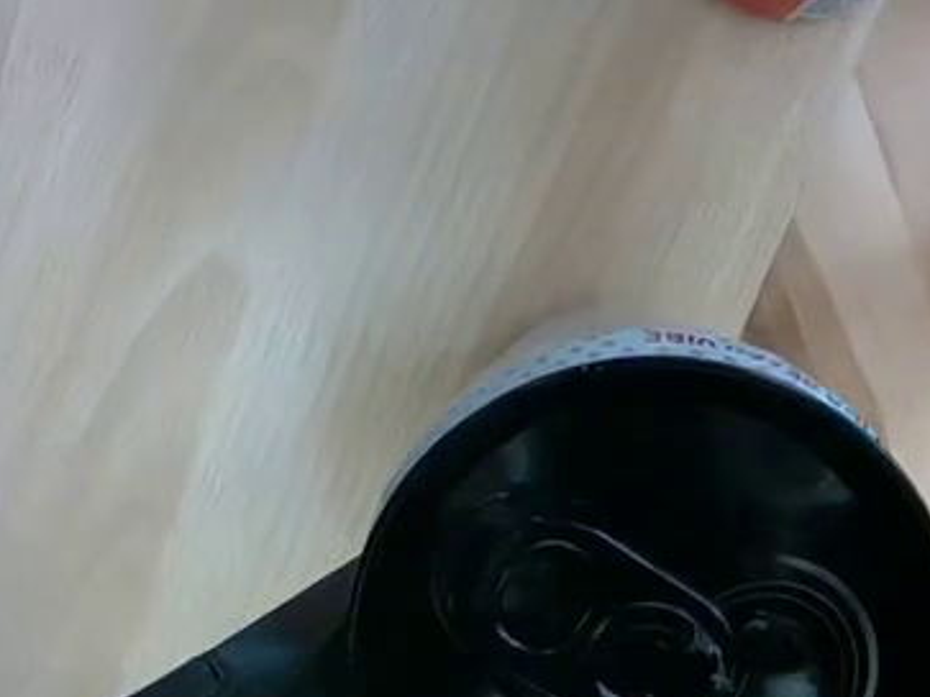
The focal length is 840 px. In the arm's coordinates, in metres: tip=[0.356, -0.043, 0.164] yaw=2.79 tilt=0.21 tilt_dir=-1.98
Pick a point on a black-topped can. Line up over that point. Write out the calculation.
Black-topped can: at (654, 616)
Where the gripper would land: (647, 595)
Gap right in the image ≈ -0.002 m
Gap up in the image ≈ 0.007 m, after correcting for the viewing angle (in raw pixels, the point is below the landing spot)
Image right, in the arm's axes = (cos(yaw), sin(yaw)) = (cos(2.79), sin(2.79)) = (-0.939, 0.344)
Image up, in the arm's axes = (-sin(yaw), cos(yaw)) = (-0.344, -0.939)
Move = gap right × image right + gap up × image up = -0.002 × (-0.939, 0.344) + 0.007 × (-0.344, -0.939) = (-0.001, -0.007) m
New position = tip + move = (0.356, -0.043) + (-0.001, -0.007) = (0.355, -0.050) m
Length of the move = √((-0.001)² + (-0.007)²) = 0.007 m
Lined up before moving (within 0.02 m)? 0.007 < 0.02, so yes
